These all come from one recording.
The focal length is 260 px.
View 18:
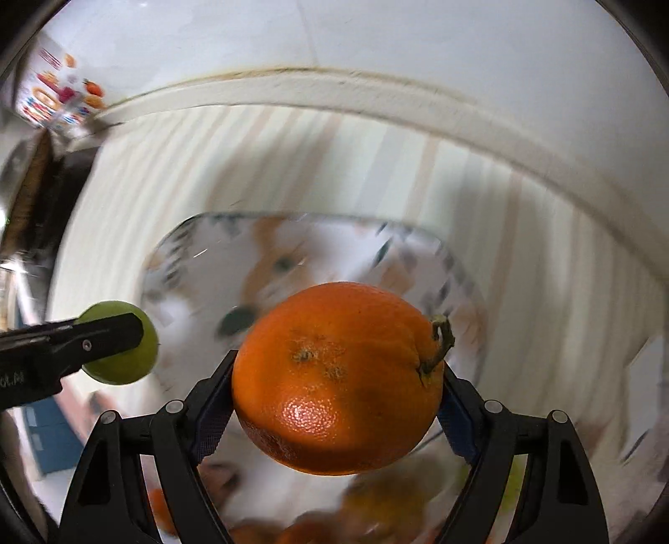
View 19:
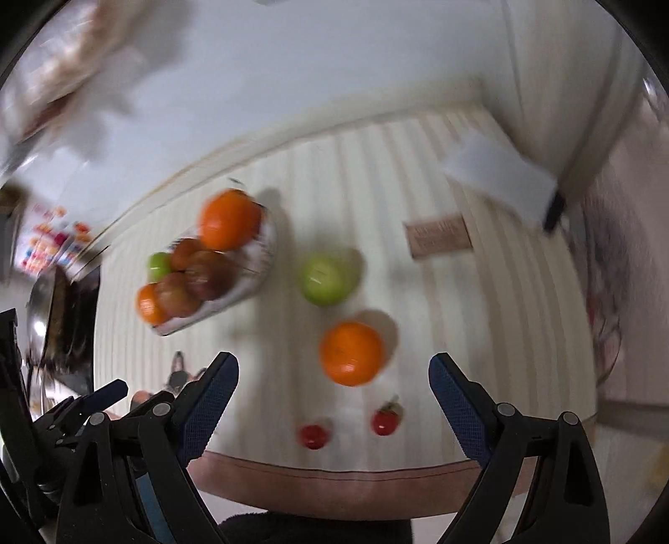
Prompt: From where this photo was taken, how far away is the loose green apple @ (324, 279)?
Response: approx. 24.6 cm

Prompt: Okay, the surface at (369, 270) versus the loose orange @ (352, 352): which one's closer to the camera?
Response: the loose orange @ (352, 352)

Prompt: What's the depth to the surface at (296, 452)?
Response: approx. 25.2 cm

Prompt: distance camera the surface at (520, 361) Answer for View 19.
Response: approx. 20.9 cm

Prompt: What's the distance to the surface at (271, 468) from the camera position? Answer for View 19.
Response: approx. 25.3 cm

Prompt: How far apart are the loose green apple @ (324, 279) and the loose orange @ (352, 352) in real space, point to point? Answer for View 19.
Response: approx. 7.3 cm

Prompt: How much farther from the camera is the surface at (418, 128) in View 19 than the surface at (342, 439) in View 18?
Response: 26.0 cm

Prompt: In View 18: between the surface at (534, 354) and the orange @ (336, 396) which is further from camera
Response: the surface at (534, 354)

